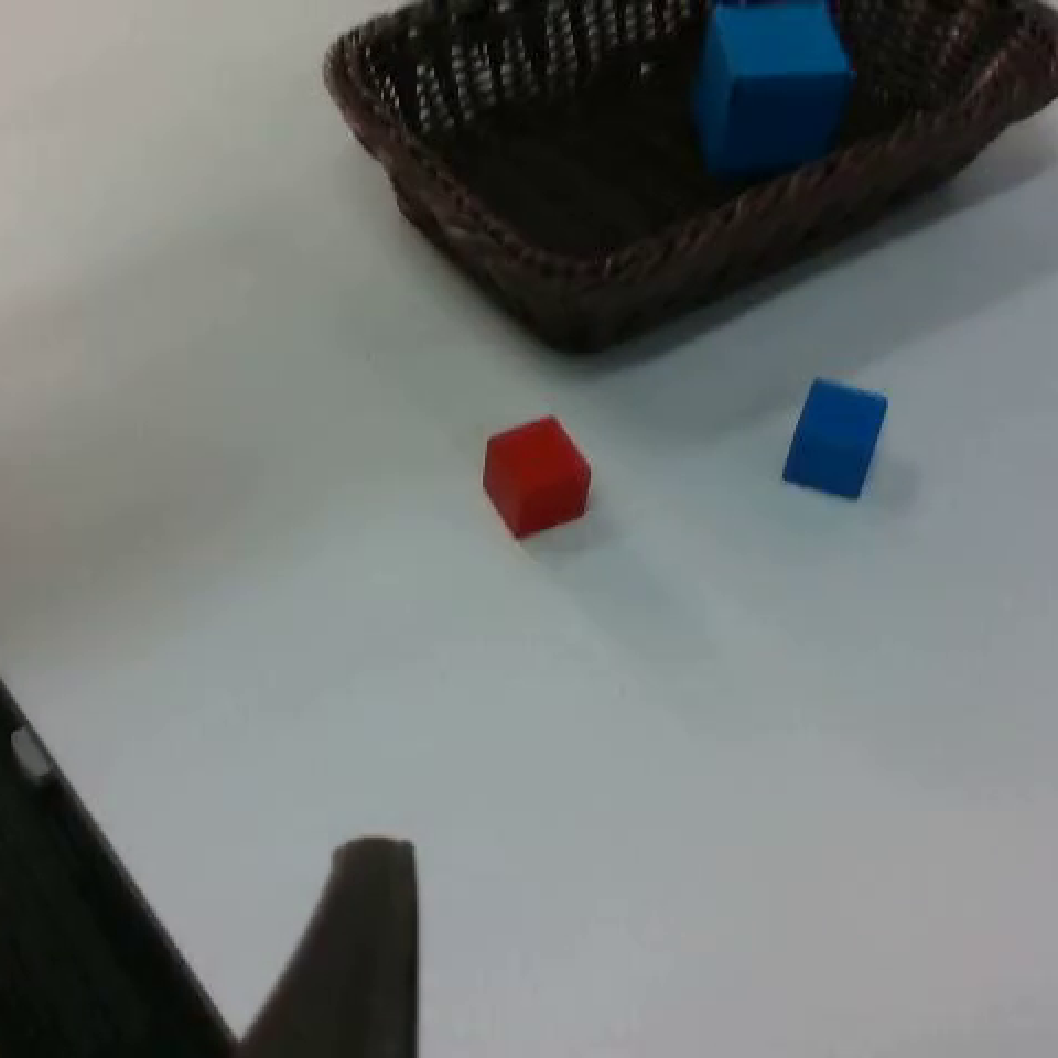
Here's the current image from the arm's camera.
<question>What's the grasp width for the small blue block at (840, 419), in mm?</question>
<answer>I'd estimate 28 mm.</answer>
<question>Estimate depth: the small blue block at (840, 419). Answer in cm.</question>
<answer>I'd estimate 49.4 cm.</answer>
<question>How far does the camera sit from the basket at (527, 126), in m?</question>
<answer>0.635 m from the camera.</answer>
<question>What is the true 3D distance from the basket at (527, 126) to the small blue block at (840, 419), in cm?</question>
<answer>roughly 23.0 cm</answer>
